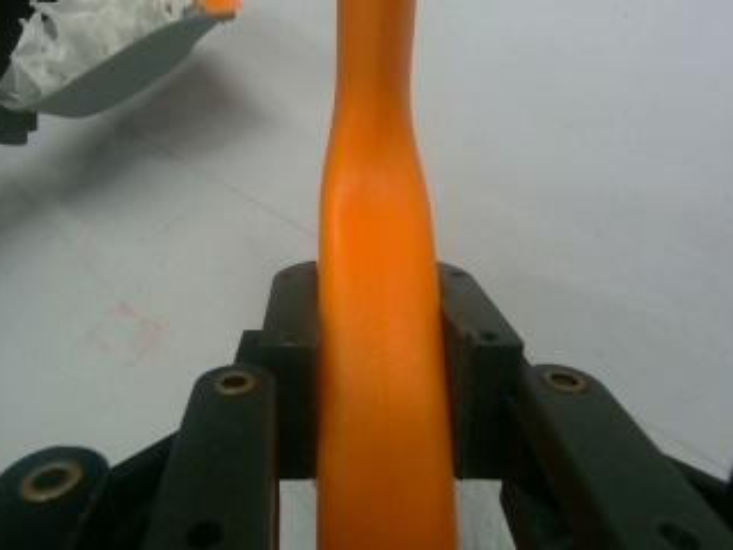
Straight-line distance, the spot at [365, 136] to the spot at [427, 406]?
A) 3.5 centimetres B) 8.1 centimetres C) 2.3 centimetres D) 5.4 centimetres
=> D
What's the depth of the spot at [569, 324] in this frame?
A) 62.3 centimetres B) 19.1 centimetres C) 34.5 centimetres
=> B
Not the pixel distance, the real one: how far is the spot at [328, 411] from the spot at [674, 24]?
A) 28.8 centimetres B) 126.7 centimetres C) 60.4 centimetres D) 265.6 centimetres
=> A
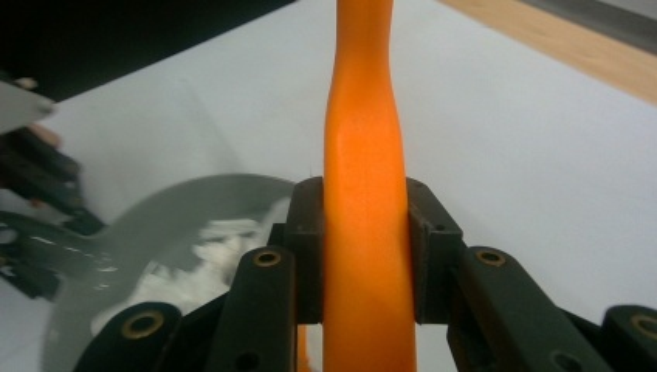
Straight-line distance, the spot at [350, 265] to the spot at [130, 180]?
A) 65.4 centimetres B) 41.7 centimetres C) 26.6 centimetres D) 17.0 centimetres
=> C
What's the depth of the spot at [188, 242] in this frame?
A) 165.3 centimetres B) 24.4 centimetres C) 87.3 centimetres D) 46.1 centimetres
=> B
Not the pixel distance, the real one: how far is the spot at [612, 264] from the spot at [335, 351]?
A) 14.3 centimetres B) 21.7 centimetres
=> B
